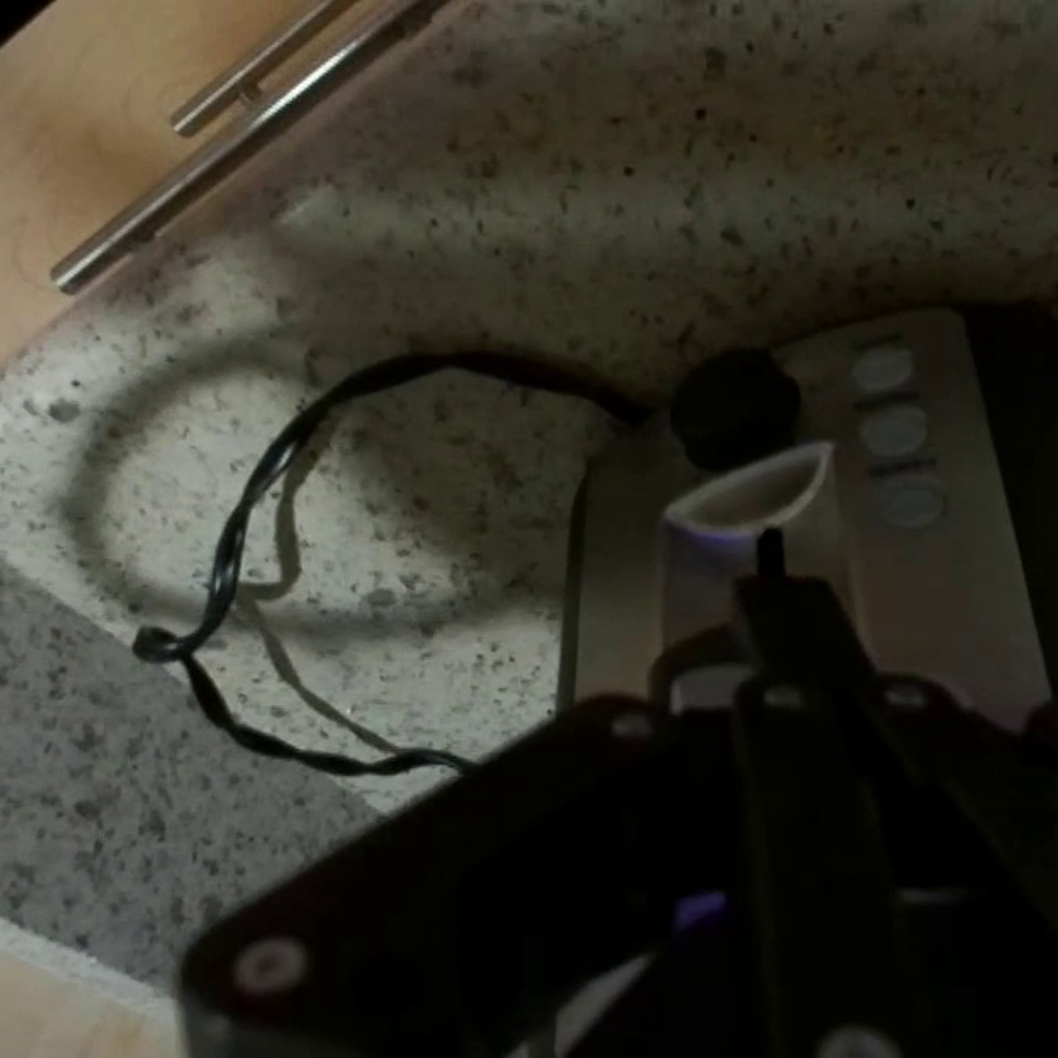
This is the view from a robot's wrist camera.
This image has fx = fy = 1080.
The black knob measures 1.1 in across.
